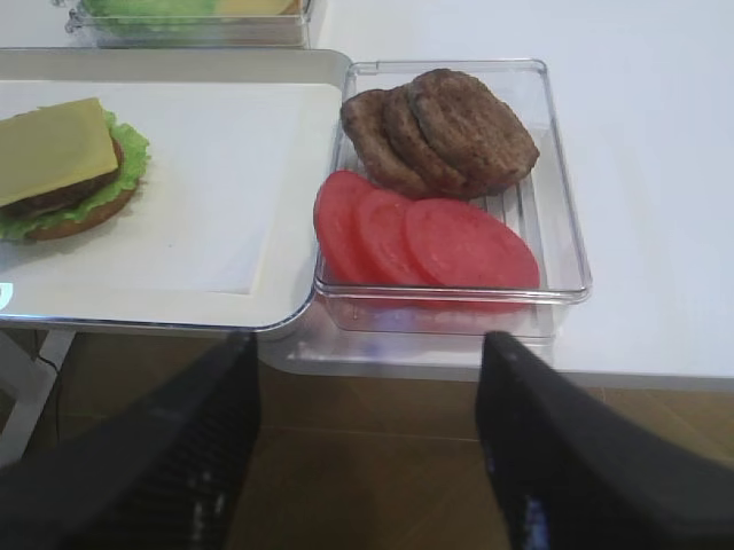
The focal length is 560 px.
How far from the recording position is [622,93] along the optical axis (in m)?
0.424

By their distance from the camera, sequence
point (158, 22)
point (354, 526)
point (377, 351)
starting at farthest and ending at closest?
point (354, 526) → point (158, 22) → point (377, 351)

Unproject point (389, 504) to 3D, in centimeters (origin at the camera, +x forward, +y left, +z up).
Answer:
(99.1, -3.4, -43.5)

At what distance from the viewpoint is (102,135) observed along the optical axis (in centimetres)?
37.5

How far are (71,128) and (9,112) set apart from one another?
0.118 meters

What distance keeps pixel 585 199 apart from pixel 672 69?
0.160 m

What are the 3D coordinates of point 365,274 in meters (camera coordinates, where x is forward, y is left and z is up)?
(0.289, 0.003, -0.009)

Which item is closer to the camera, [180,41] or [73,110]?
[73,110]

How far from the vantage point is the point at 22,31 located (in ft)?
1.743

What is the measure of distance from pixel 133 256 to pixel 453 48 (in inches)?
11.97

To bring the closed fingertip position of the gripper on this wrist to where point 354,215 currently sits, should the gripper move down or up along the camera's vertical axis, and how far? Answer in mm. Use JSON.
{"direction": "up", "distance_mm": 48}

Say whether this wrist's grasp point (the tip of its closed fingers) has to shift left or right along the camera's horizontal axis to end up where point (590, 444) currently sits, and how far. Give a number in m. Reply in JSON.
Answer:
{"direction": "right", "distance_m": 0.029}

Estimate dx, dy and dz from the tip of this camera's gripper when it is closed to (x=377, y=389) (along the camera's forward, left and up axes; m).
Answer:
(0.982, -0.015, -0.234)

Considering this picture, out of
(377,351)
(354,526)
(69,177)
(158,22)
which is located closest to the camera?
(377,351)

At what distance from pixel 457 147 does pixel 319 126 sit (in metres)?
0.133

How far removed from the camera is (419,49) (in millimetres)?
475

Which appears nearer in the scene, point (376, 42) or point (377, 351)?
point (377, 351)

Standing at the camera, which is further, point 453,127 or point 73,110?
point 73,110

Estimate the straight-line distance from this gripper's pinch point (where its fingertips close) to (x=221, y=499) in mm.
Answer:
40

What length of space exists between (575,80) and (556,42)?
5.1 cm

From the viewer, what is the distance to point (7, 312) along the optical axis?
318mm

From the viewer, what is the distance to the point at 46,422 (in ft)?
3.639

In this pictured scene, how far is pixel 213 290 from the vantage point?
338 mm

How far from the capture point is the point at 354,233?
299 millimetres

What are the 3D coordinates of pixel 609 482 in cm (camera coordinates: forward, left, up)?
(6.4, -2.7, -2.5)

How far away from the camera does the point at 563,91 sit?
43.0 cm

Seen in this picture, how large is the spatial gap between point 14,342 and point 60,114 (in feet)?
3.012
